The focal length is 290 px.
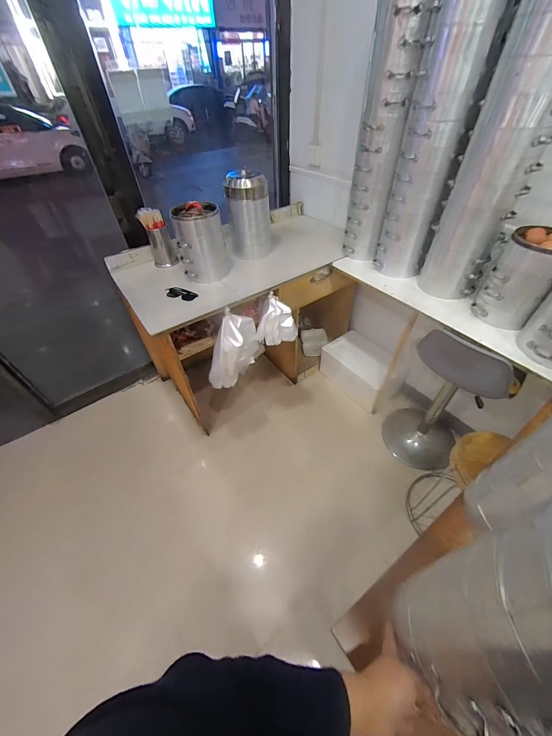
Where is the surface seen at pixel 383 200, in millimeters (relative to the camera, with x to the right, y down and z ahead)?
(441, -687, 1170)

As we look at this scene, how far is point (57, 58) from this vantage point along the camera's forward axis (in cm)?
111.1

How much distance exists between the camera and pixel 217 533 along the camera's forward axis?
4.280 feet

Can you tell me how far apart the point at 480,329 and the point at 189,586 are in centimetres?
143.0

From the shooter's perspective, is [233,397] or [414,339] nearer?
[414,339]

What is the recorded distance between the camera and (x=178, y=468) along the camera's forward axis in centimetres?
149.3

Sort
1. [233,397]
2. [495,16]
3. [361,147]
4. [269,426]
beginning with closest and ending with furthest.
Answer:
[495,16]
[361,147]
[269,426]
[233,397]

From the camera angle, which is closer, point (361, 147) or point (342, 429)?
point (361, 147)

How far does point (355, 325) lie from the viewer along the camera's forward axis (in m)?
1.744

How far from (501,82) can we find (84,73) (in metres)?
1.495

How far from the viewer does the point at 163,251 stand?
4.447 feet

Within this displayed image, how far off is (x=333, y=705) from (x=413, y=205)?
4.304ft

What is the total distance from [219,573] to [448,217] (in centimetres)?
157.1

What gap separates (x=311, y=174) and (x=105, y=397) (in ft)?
5.882

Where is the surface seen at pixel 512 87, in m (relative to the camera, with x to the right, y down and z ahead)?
(0.609, -0.722, 0.734)

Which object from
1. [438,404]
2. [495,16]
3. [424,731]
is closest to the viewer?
[424,731]

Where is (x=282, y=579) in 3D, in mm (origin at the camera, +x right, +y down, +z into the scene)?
(24, 828, 1120)

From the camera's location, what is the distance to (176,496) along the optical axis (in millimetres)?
1430

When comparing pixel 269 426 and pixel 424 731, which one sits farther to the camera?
pixel 269 426

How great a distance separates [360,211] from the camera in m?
1.203

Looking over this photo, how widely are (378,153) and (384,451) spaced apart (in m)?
1.279

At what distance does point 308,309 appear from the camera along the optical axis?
1.977 m

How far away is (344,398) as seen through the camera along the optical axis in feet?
5.093
